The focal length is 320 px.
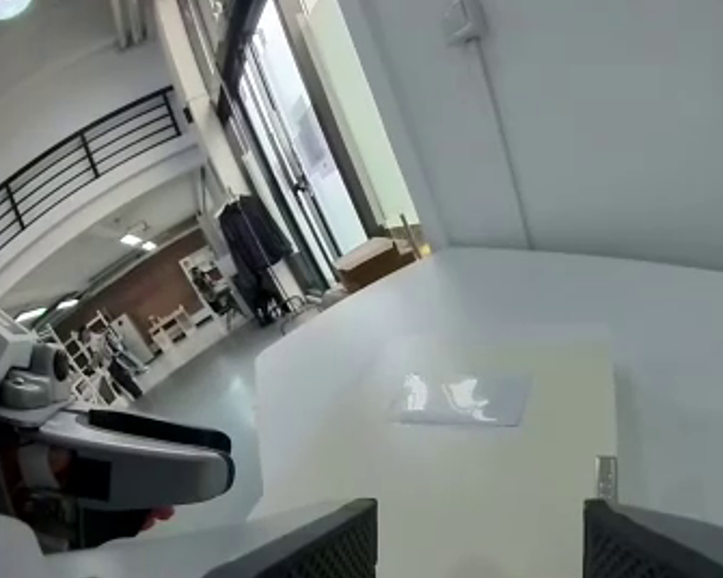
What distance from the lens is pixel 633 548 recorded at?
0.134 ft

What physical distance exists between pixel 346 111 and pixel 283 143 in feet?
2.958

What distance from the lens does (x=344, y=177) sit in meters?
1.867

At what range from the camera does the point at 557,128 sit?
498 millimetres

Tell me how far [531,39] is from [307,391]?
0.704 m

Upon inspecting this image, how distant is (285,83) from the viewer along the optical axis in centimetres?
208.3

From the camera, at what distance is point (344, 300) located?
886 millimetres

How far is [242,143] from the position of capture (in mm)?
3563

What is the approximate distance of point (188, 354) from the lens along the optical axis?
5.108m

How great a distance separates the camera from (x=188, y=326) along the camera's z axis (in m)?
5.501

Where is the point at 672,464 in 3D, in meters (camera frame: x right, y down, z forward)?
(0.203, 0.117, 0.132)

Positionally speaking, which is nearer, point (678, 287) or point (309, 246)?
point (678, 287)

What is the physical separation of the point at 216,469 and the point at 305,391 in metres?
0.366

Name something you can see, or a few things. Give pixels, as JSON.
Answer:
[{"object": "folder", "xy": [475, 503]}]

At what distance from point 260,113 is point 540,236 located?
8.408 ft

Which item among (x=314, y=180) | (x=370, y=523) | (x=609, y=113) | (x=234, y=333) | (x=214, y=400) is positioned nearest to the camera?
(x=370, y=523)

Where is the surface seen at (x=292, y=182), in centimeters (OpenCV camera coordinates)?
(-53.6, -80.3, 256.0)

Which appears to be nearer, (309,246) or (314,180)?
(314,180)
